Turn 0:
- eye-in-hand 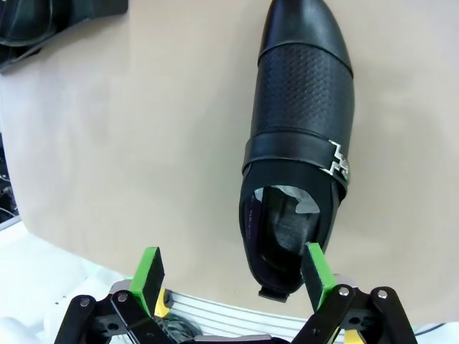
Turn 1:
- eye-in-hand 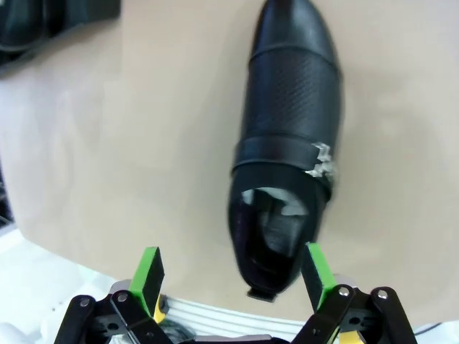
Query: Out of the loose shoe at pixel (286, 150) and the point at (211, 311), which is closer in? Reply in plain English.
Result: Of the loose shoe at pixel (286, 150) and the point at (211, 311), the one in front from the camera's view is the loose shoe at pixel (286, 150).
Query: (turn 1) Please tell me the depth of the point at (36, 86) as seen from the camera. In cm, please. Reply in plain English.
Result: The range from the camera to the point at (36, 86) is 36.6 cm.
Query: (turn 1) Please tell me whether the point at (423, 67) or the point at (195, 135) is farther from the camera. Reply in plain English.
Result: Between the point at (423, 67) and the point at (195, 135), the object deeper in the scene is the point at (195, 135).
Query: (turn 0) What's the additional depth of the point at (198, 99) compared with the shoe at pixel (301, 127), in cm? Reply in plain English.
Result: The camera's distance to the point at (198, 99) is greater than its distance to the shoe at pixel (301, 127) by 9.9 cm.
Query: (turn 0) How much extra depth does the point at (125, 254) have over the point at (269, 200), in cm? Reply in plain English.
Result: Depth-wise, the point at (125, 254) exceeds the point at (269, 200) by 19.9 cm.
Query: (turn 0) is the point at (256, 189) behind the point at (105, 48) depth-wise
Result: No
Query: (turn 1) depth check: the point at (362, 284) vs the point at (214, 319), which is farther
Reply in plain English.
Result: Of the point at (362, 284) and the point at (214, 319), the one sitting further away is the point at (214, 319).
